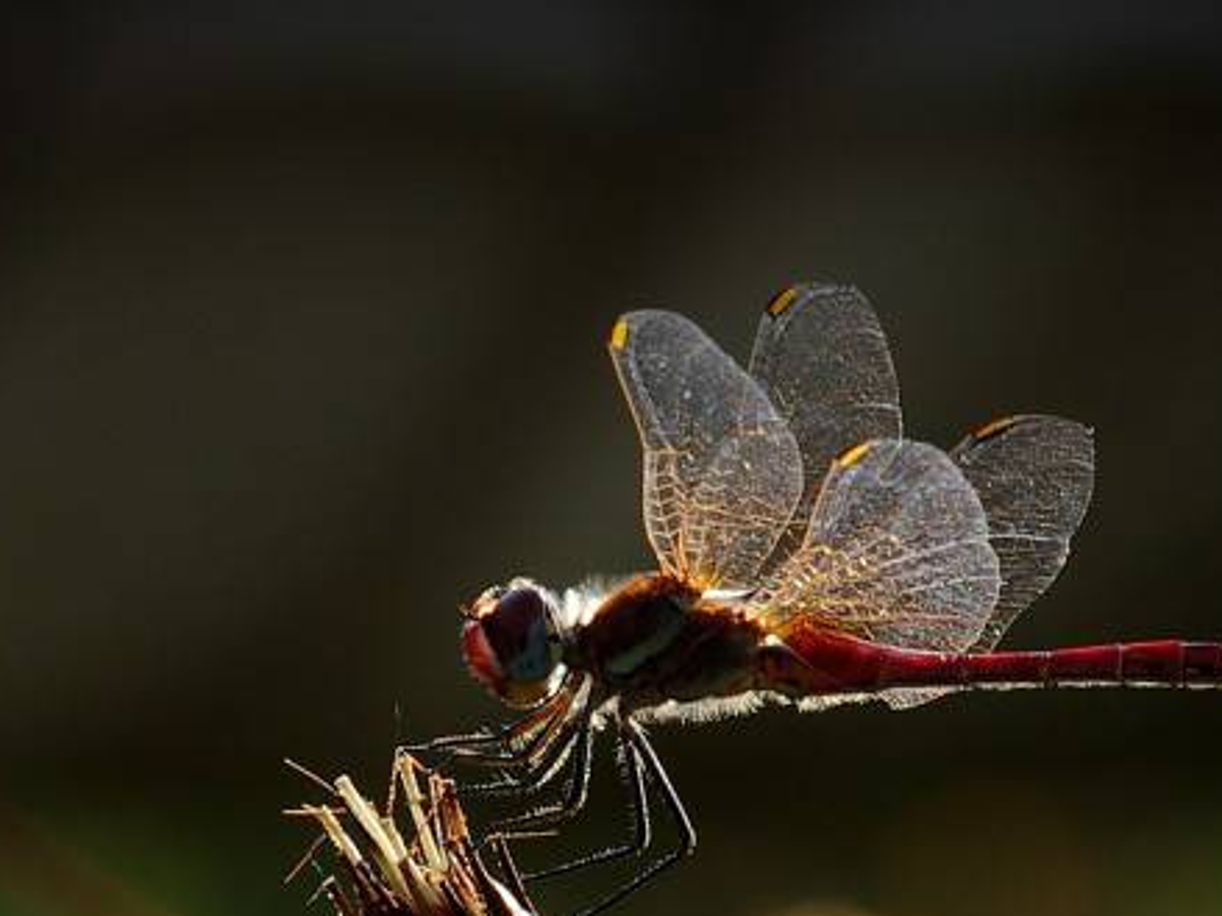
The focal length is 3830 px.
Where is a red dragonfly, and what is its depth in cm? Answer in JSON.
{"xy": [794, 569], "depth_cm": 19.2}
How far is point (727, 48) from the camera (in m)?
0.274
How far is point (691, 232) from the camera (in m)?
0.286
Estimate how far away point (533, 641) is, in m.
0.186
